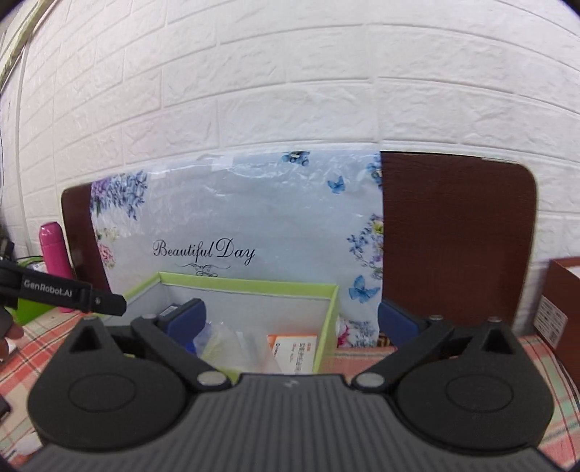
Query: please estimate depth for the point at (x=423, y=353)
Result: 0.065 m
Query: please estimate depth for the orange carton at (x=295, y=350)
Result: 0.301 m
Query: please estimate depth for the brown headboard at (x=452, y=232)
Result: 0.269 m
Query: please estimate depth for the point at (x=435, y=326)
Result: 0.079 m
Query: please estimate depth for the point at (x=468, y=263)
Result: 0.271 m
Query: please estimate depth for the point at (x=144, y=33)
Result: 0.307 m
